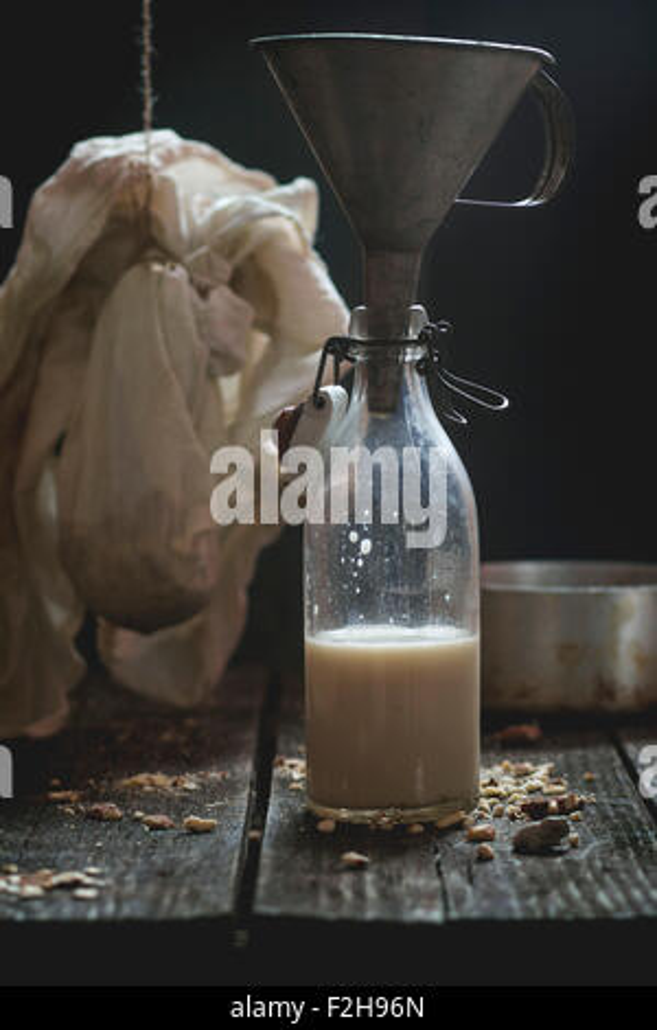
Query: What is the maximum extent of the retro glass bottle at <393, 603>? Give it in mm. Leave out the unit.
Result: 215
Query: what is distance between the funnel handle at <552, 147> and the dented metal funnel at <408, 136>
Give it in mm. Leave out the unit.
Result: 88
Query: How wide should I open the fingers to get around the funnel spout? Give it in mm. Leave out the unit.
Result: 21
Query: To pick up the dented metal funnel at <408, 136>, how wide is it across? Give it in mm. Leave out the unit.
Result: 124
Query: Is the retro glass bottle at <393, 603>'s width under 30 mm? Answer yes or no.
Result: No
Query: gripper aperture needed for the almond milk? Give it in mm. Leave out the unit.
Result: 76
